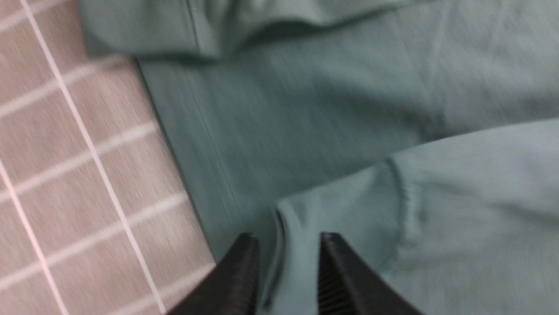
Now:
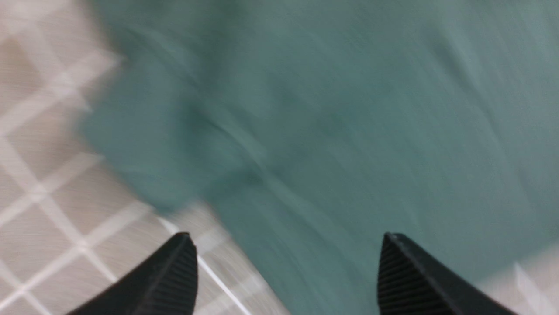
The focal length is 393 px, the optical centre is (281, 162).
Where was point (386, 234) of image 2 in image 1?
on the gripper
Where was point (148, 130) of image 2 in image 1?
out of view
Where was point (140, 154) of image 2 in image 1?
out of view
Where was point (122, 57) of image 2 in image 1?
out of view
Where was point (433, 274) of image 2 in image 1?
on the gripper
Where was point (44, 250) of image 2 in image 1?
out of view
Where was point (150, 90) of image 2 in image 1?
out of view
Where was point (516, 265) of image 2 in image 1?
out of view
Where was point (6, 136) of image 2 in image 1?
out of view
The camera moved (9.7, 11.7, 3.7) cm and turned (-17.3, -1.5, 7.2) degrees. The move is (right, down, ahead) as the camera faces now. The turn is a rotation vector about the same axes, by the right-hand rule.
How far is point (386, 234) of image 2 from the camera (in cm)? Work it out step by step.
Match in image 1: it moves with the camera, so can't triangulate
Depth ≈ 11.5 cm
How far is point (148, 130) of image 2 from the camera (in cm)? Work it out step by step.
Match in image 1: out of view, so can't triangulate
Depth ≈ 21.2 cm
